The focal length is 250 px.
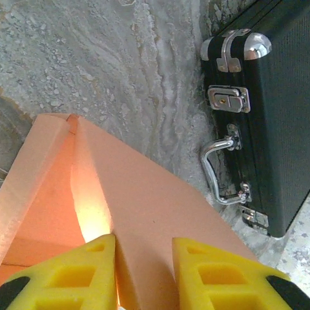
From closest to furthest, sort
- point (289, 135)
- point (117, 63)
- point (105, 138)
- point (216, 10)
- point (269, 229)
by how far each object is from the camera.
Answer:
point (105, 138) < point (117, 63) < point (216, 10) < point (289, 135) < point (269, 229)

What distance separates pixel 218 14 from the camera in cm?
25.2

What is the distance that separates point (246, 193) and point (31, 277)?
30.5 cm

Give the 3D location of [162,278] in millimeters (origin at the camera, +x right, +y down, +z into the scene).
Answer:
(2, 41, 84)

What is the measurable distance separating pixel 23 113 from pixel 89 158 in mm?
62

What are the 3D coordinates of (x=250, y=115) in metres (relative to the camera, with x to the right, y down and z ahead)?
(0.090, -0.038, 0.244)

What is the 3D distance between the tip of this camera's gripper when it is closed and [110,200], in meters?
0.03

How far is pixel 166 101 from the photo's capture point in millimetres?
233

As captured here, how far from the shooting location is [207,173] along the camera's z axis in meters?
0.30

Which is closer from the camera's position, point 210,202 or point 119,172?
point 119,172

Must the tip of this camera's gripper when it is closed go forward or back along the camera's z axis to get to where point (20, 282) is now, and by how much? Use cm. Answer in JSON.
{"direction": "back", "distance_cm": 3.3}

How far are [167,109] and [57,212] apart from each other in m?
0.13

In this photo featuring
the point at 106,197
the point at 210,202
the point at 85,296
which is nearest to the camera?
the point at 85,296

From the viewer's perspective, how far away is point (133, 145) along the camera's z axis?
219mm

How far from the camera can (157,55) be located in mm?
212

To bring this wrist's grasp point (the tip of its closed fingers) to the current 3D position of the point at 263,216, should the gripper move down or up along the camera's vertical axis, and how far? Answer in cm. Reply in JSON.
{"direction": "down", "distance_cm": 4.7}

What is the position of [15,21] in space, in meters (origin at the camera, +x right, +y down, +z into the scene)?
(-0.078, -0.075, 0.136)

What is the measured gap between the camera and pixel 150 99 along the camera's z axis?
0.718 feet

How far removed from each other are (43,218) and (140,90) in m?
0.12

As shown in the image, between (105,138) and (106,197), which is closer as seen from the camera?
(106,197)

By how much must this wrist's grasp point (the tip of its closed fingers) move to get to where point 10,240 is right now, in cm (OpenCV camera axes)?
(-7.0, 0.9, 3.2)

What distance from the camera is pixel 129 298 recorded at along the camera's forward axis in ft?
0.24

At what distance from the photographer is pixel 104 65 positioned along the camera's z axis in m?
0.18

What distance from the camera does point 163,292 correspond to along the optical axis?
7.9 cm

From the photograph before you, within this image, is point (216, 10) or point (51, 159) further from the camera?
point (216, 10)

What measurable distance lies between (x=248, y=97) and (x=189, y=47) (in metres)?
0.07

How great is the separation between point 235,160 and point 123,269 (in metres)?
0.25
